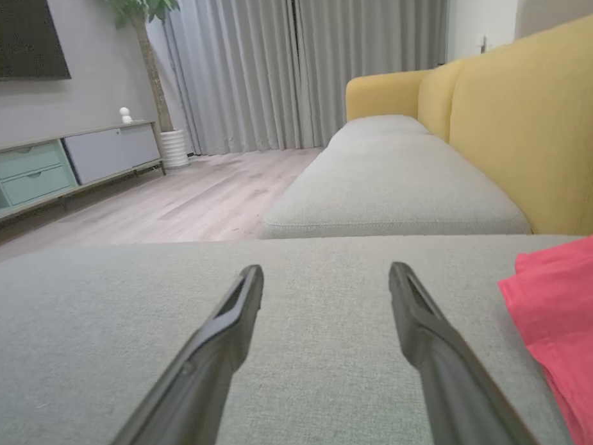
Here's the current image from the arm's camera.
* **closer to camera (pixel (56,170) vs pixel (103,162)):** pixel (56,170)
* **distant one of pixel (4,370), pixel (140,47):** pixel (140,47)
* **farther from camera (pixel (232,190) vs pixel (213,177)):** pixel (213,177)
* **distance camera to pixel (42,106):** 2.38 m
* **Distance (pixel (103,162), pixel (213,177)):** 0.79 m
